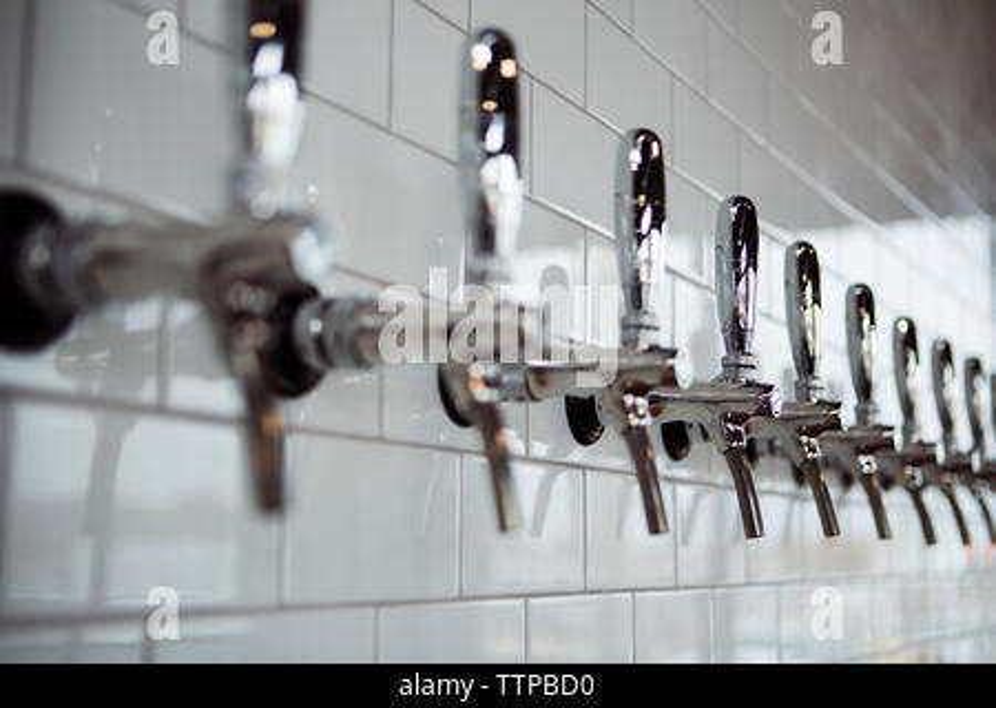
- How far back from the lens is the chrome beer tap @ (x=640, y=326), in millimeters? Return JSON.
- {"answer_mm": 945}
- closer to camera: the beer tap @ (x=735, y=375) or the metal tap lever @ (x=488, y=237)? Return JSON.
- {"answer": "metal tap lever"}
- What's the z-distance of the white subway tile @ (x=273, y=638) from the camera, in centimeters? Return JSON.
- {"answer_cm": 85.0}
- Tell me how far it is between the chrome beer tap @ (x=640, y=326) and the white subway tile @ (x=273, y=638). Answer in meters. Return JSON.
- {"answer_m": 0.238}
